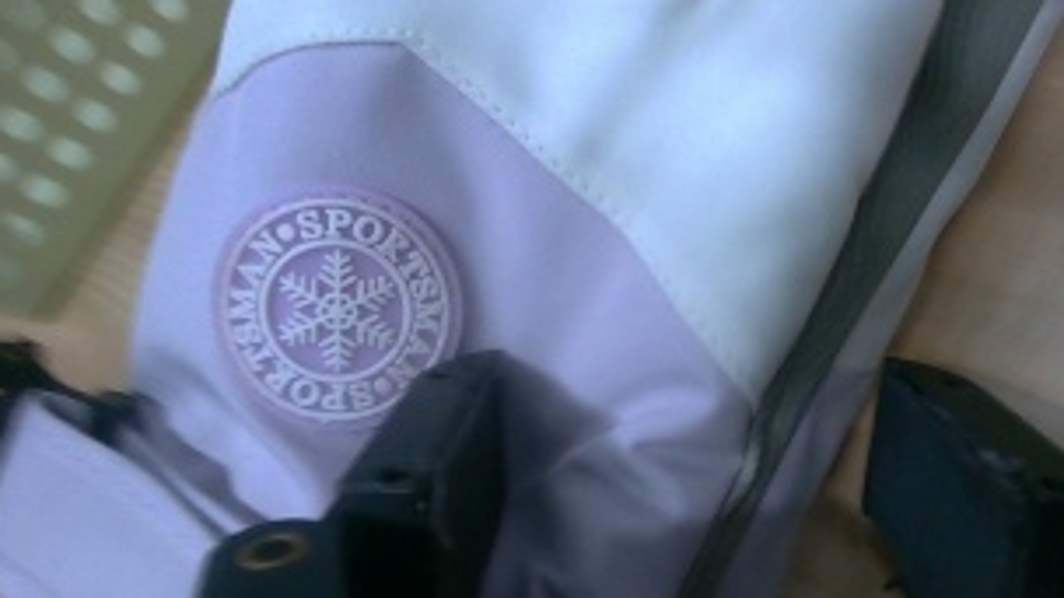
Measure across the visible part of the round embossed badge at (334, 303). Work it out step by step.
Real span: about 3.2 cm
Endpoints: (249, 380), (421, 225)
Span in pixels = sqrt((421 - 249)^2 + (380 - 225)^2) = 232 px
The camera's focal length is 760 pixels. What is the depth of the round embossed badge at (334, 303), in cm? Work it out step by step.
Depth = focal length * real span / span in pixels = 760 * 3.2 / 232 = 10.5 cm
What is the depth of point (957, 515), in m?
0.077
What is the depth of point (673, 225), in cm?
9.1
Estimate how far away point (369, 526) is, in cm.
7.1
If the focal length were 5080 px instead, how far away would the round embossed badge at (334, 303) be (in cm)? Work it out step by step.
Depth = focal length * real span / span in pixels = 5080 * 3.2 / 232 = 70.1 cm
